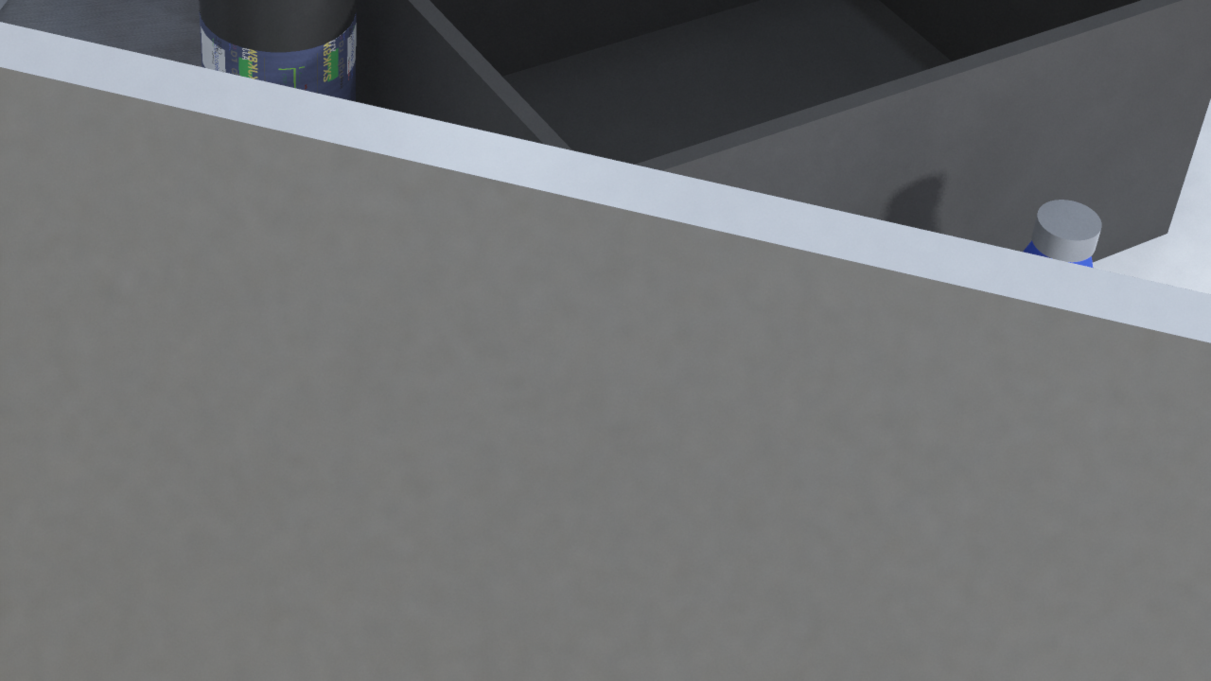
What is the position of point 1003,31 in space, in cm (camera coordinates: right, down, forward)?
(23.4, -18.2, 132.6)

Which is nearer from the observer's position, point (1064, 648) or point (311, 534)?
point (1064, 648)

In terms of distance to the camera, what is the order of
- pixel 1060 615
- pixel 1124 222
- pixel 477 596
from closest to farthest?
1. pixel 1060 615
2. pixel 477 596
3. pixel 1124 222

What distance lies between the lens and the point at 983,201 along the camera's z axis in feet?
3.777

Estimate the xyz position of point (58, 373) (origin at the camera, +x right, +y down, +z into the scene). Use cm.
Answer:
(-17.1, 1.0, 70.5)

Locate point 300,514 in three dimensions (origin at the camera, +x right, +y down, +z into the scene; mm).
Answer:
(-97, 55, 719)

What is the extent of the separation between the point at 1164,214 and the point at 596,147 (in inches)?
12.61

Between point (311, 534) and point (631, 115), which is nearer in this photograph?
point (311, 534)

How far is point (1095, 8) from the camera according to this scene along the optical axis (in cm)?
125.1

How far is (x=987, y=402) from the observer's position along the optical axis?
0.616 m

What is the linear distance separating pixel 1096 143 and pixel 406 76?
0.361m

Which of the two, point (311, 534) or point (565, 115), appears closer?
point (311, 534)

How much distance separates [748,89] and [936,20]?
13.2 centimetres

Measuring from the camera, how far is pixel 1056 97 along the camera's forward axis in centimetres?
113.0

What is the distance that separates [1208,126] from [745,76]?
0.280 m

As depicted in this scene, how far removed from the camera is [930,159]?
1.103 m

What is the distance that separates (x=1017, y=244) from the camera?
46.99 inches

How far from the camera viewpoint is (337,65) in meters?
1.099

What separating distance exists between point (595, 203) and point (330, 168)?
7.6 cm

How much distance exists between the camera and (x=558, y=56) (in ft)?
4.404

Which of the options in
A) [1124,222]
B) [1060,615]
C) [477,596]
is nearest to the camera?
[1060,615]

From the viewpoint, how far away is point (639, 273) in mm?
618

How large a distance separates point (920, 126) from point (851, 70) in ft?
0.935
